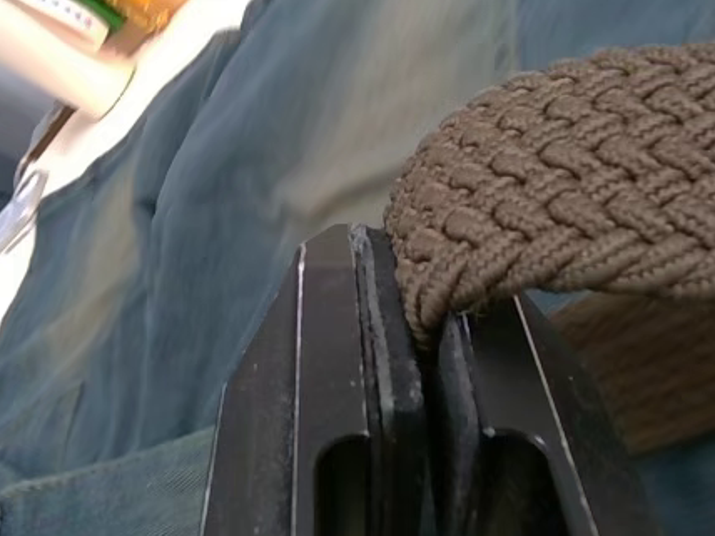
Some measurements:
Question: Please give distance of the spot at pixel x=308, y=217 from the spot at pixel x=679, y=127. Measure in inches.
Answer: Approximately 8 inches.

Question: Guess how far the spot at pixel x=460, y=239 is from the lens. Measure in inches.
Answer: Approximately 3 inches.

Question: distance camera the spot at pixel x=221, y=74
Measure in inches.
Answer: Approximately 15 inches.

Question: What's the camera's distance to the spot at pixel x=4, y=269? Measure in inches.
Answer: Approximately 24 inches.

